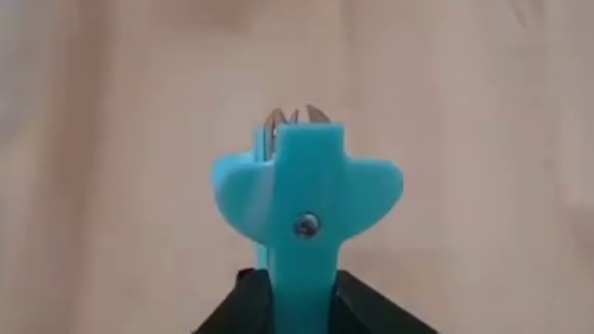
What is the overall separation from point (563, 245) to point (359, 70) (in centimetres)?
11.3

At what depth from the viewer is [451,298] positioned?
20.8cm

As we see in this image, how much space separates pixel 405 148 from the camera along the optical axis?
0.23 metres

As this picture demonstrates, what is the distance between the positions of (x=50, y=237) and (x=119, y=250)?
33mm

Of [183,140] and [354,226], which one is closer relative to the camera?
[354,226]

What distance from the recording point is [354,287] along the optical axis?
9.4 centimetres

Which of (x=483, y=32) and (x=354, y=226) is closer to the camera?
(x=354, y=226)

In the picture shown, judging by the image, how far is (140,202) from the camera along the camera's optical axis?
0.727 feet

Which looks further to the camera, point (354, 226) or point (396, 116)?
point (396, 116)

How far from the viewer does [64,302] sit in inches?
8.14

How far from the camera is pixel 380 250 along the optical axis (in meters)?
0.21

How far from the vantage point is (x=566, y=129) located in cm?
23.2

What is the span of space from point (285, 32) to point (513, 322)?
160mm

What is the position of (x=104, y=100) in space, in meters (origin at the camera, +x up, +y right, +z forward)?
(0.031, -0.091, 0.238)

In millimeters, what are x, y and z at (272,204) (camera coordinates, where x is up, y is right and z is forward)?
(-7, -4, 89)

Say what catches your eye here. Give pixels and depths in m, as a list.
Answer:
- turquoise staple remover (305, 228): 0.091 m

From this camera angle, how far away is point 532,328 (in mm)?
204

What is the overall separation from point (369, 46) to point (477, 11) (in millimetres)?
53
